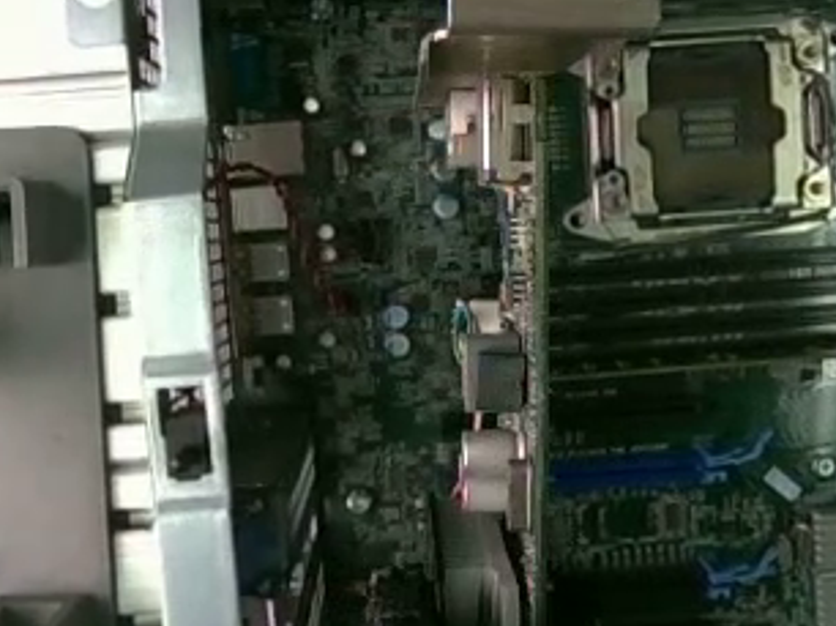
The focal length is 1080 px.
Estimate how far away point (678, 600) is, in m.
0.381
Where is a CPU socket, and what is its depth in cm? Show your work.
Location: (711, 124)
Opposite edges: (589, 138), (834, 122)
Size in the image = √((834 − 589)² + (138 − 122)²) = 246 px
Actual size ≈ 8.5 cm
Distance = focal length × actual size ÷ size in the image = 1080 × 8.5 ÷ 246 = 37.3 cm
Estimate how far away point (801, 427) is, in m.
0.378
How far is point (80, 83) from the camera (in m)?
0.384
